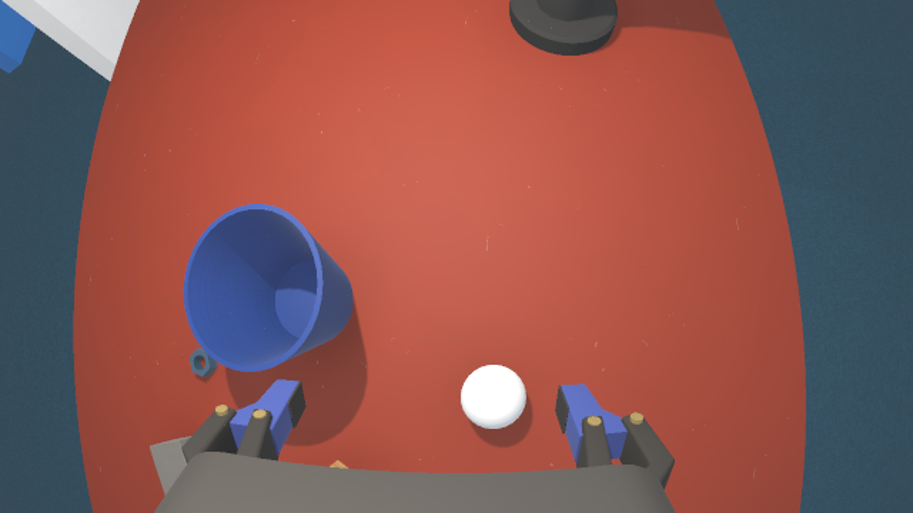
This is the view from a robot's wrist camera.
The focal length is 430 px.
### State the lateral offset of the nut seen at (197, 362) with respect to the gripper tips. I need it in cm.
19.0 cm left.

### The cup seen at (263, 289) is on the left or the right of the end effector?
Left.

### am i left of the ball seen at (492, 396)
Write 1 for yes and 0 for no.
1

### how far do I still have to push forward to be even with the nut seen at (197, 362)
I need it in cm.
Roughly 12.1 cm.

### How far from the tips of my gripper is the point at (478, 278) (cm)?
Roughly 14.1 cm.

